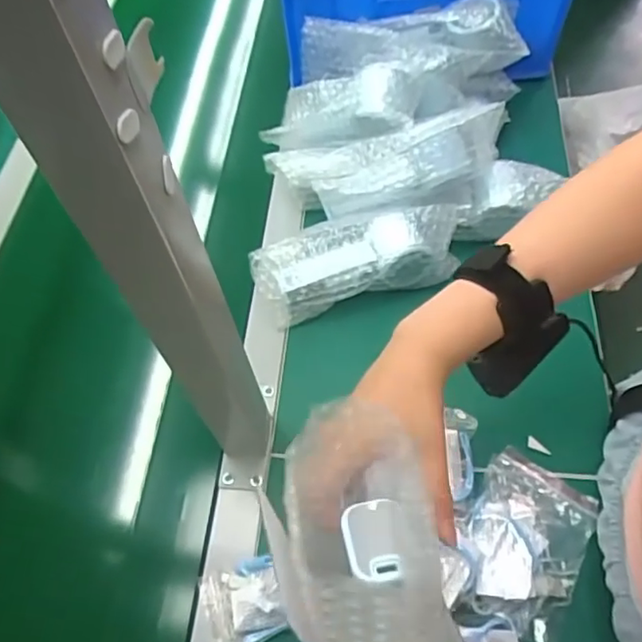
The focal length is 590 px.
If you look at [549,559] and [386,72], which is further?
[386,72]

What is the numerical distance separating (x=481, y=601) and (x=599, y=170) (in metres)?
0.32

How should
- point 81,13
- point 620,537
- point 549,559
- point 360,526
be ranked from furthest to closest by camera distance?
point 549,559
point 620,537
point 360,526
point 81,13

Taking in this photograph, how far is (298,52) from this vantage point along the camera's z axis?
2.252 feet

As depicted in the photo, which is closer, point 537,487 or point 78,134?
point 78,134

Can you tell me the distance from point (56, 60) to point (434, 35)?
0.54m

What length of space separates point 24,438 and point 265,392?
358 mm

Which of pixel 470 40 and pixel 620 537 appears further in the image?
pixel 470 40

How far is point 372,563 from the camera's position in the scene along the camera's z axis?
0.26 m

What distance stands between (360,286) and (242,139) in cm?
96.2

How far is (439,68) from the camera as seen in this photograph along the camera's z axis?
61.4 centimetres

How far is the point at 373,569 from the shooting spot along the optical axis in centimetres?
25.5

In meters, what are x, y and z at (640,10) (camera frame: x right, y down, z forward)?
(1.167, -1.135, 2.172)

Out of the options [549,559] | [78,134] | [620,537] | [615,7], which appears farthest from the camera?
[615,7]

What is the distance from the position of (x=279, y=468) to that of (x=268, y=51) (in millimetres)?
916

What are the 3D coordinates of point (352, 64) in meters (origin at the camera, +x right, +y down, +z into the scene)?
(0.035, -0.283, 0.655)

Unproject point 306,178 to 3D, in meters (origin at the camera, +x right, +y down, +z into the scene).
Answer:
(-0.015, -0.141, 0.587)

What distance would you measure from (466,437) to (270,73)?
96.9 centimetres

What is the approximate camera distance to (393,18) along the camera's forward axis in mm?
644

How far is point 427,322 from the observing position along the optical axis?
36.5cm

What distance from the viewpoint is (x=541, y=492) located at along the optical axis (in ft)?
1.60

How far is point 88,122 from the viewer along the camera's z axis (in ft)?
0.72

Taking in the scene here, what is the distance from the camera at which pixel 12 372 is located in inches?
27.07
